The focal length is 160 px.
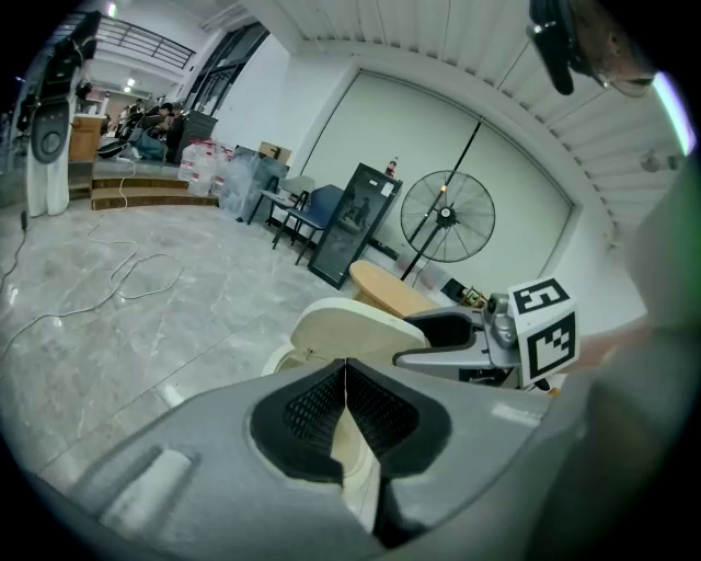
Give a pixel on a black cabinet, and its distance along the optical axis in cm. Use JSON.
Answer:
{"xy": [354, 219], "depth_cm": 131.6}

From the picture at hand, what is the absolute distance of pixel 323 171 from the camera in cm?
195.8

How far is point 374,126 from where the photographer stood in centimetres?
161.8

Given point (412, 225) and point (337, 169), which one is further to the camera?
point (337, 169)

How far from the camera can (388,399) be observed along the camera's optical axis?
0.066m

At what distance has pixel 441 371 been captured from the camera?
5.26 inches

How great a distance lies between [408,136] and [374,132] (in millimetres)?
420

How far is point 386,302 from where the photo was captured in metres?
0.639

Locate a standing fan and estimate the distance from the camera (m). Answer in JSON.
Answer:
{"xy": [443, 219], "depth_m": 1.227}

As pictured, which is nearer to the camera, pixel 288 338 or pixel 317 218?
pixel 288 338

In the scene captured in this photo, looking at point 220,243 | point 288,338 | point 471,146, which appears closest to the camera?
point 288,338

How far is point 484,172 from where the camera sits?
1.415 meters

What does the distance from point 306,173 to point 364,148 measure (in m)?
0.847

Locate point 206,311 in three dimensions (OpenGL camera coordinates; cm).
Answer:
(-67.5, -16.1, -65.3)

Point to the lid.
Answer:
[352,329]

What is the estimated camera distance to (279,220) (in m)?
2.133

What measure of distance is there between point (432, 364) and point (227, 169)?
2.504 metres

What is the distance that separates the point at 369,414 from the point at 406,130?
8.092 feet

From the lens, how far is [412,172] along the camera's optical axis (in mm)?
1668

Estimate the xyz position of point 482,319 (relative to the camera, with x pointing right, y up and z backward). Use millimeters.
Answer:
(163, -49, -162)
